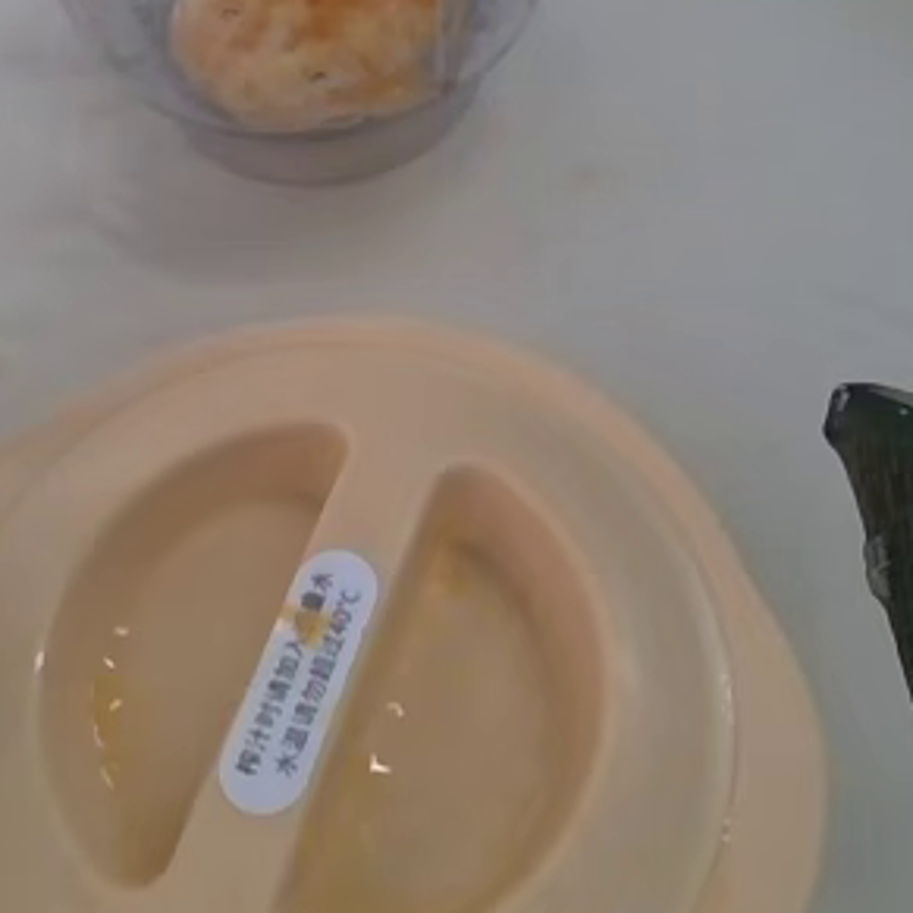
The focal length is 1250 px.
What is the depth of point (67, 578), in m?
0.185
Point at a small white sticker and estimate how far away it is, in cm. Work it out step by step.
Pixel: (277, 732)
Edges: (247, 809), (353, 554)
Apparent span = sqrt((353 - 247)**2 + (809 - 554)**2) = 276 px
True span ~ 3.7 cm
Depth = focal length * true span / apparent span = 1250 * 3.7 / 276 = 16.8 cm
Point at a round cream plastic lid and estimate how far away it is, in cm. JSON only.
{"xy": [374, 729], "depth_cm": 17.3}
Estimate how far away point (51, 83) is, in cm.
28.8
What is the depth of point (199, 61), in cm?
23.0
